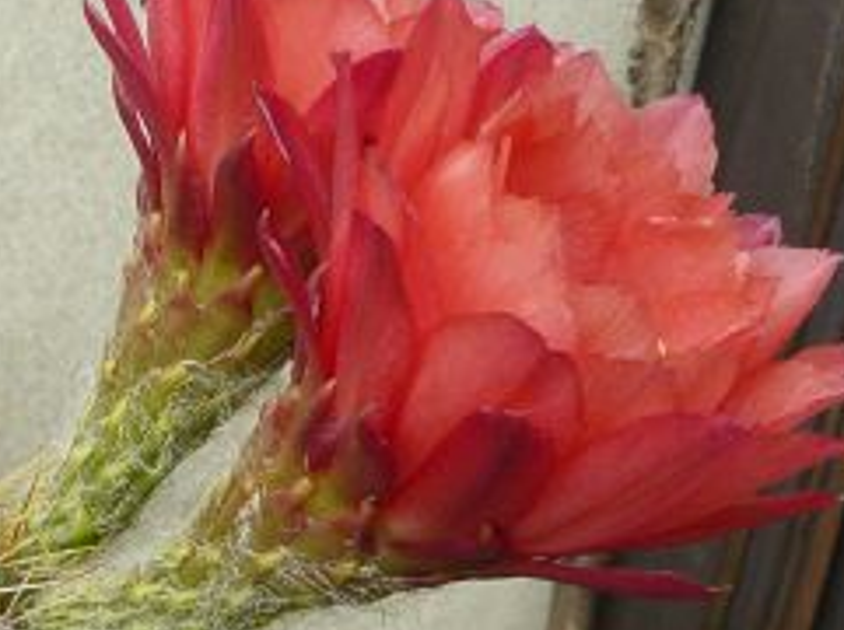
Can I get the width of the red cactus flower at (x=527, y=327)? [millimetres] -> 125 millimetres.
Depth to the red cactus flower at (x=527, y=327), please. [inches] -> 22.3 inches.
